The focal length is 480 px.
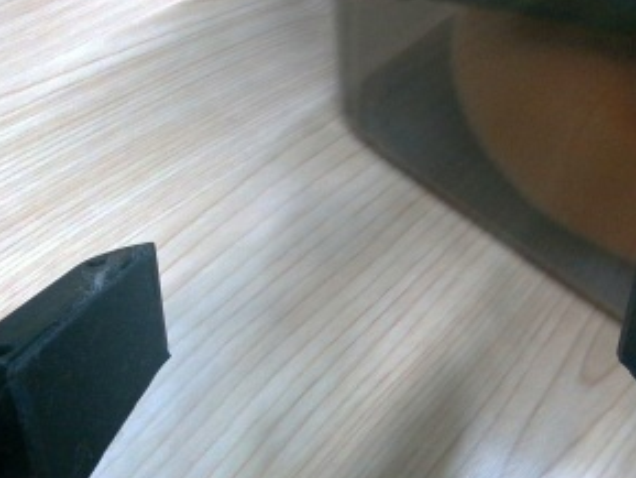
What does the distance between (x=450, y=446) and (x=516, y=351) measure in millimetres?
37

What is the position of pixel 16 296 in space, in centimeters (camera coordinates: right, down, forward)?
(-9.1, 1.7, 14.9)

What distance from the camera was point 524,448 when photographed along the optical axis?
129mm

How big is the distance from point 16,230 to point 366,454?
0.432 ft

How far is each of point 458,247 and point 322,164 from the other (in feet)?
0.19

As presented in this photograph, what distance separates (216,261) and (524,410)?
0.10 m

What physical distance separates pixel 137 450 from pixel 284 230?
3.08 inches

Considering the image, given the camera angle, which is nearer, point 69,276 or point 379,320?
point 69,276

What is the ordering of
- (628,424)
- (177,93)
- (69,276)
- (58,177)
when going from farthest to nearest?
(177,93), (58,177), (628,424), (69,276)

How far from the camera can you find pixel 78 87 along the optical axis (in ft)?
0.65

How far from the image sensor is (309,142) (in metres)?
0.19

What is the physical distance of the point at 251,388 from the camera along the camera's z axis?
136mm

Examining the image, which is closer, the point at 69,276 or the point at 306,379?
the point at 69,276

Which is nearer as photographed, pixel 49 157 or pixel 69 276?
pixel 69 276

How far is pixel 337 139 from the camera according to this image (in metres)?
0.19

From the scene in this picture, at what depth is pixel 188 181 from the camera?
6.85 inches

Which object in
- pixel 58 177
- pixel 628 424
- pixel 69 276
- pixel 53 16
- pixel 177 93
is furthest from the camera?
pixel 53 16

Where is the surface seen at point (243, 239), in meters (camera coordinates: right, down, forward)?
(-0.025, 0.000, 0.162)

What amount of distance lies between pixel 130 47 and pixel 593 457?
0.23 meters

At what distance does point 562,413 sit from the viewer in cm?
13.4

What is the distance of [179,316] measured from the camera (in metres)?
0.15

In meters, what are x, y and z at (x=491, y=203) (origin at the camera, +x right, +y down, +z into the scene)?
(0.061, -0.012, 0.163)

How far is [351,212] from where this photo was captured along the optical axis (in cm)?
16.9
